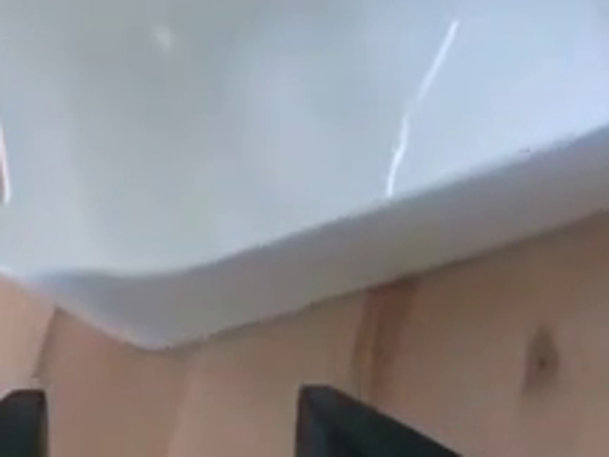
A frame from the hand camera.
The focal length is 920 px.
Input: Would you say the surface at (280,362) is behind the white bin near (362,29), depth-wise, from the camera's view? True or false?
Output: False.
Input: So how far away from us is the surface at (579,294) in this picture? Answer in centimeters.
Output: ~26.2 centimeters.
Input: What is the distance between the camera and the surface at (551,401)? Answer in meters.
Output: ~0.250 meters.
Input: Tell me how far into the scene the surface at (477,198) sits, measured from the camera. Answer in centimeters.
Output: ~23.4 centimeters.
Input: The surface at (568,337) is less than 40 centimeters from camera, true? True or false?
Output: True.
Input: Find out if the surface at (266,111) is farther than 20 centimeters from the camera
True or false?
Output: True.
